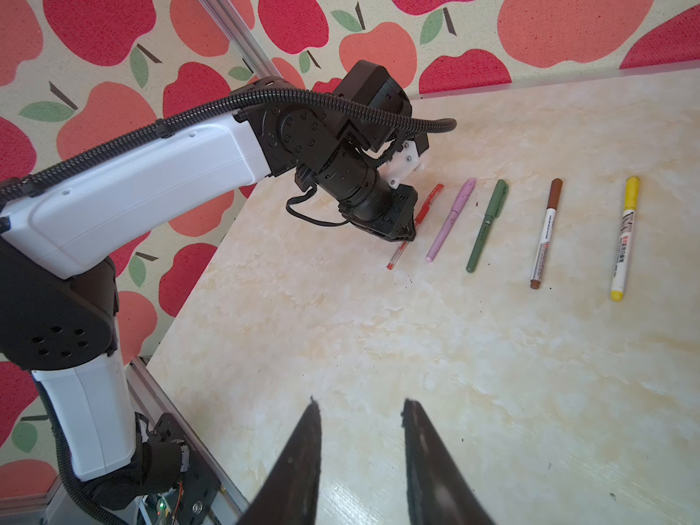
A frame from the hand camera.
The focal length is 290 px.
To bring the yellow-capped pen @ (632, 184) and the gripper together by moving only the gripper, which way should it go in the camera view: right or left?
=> Right
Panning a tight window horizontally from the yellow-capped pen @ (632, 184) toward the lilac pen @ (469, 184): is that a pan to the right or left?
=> Left
